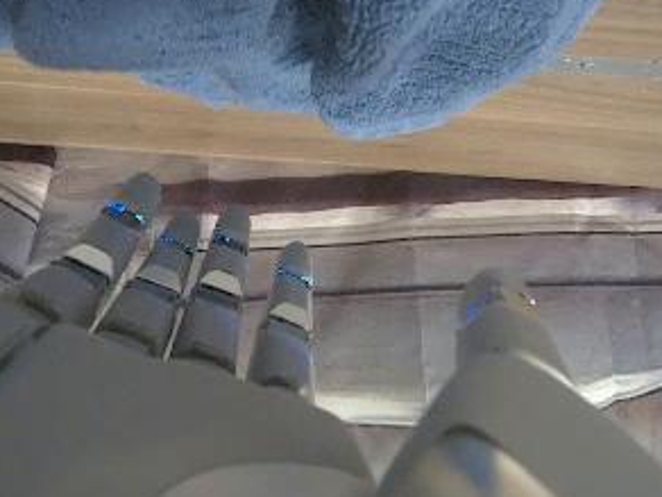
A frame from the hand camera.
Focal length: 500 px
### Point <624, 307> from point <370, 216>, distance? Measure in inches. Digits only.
11.2

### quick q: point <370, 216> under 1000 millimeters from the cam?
Yep

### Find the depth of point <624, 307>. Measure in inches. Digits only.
22.3

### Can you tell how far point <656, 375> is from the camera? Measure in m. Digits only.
0.566

